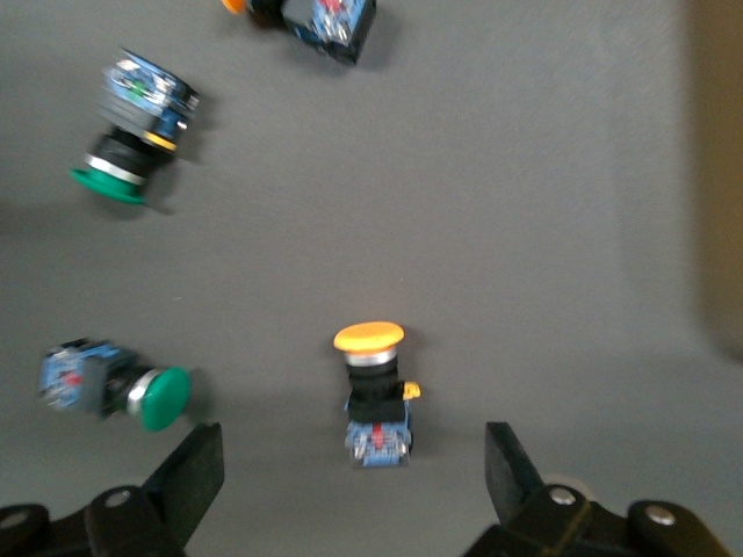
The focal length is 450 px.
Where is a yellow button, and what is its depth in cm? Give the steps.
Position in the image: (373, 337)
Edges: (334, 337), (403, 337)
Span in the image = 403 - 334 = 69 px
Actual span ≈ 3.8 cm
Distance = focal length * actual span / span in the image = 450 * 3.8 / 69 = 24.8 cm
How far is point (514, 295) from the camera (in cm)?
26.3
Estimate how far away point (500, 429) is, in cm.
14.0
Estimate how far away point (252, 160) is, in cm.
26.9
